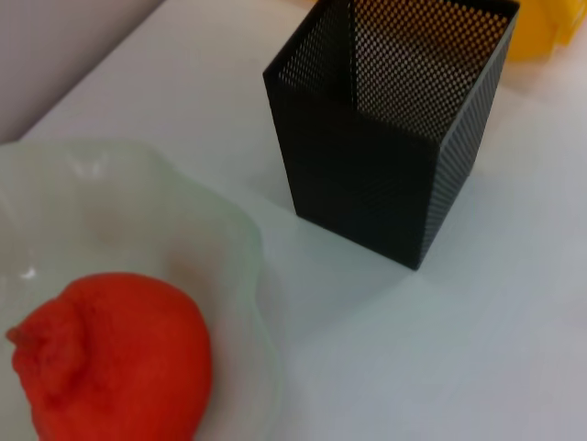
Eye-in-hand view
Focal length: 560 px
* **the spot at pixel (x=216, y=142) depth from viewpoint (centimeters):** 32.9
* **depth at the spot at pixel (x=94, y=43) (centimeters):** 37.7
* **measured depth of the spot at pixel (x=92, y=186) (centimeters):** 27.5
